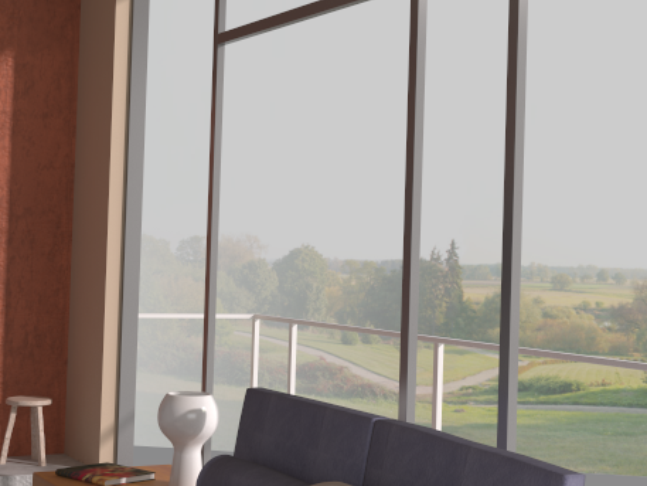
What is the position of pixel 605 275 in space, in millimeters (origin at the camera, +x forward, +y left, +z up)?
(22634, -5073, -584)

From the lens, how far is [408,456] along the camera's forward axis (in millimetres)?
3431

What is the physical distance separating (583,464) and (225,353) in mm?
6899

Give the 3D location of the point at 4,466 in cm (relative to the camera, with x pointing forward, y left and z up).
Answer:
(655, 166, -116)

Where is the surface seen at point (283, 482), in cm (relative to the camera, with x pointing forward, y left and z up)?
(374, 12, -71)

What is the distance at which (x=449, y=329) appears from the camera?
23.1m

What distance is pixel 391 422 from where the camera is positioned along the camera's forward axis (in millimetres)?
3555

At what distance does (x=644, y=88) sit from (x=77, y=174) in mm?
17290

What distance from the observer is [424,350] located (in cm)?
2319

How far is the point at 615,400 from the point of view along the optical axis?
2258 centimetres

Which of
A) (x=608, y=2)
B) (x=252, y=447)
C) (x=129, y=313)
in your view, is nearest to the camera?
(x=252, y=447)

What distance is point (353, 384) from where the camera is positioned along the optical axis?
2341cm

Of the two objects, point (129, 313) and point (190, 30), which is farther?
point (190, 30)

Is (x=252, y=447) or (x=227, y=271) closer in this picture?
(x=252, y=447)

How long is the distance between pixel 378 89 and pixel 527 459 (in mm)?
20631

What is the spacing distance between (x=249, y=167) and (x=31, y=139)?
1691cm

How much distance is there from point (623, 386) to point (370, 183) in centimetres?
587

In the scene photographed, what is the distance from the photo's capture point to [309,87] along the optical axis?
23.6 metres

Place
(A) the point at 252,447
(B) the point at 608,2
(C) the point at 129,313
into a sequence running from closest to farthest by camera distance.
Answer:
(A) the point at 252,447 → (C) the point at 129,313 → (B) the point at 608,2

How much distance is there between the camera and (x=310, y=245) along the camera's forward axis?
77.4 ft

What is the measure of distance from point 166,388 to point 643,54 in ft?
35.5

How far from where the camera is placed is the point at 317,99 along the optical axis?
23.6 m

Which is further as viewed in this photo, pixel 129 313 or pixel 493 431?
pixel 493 431
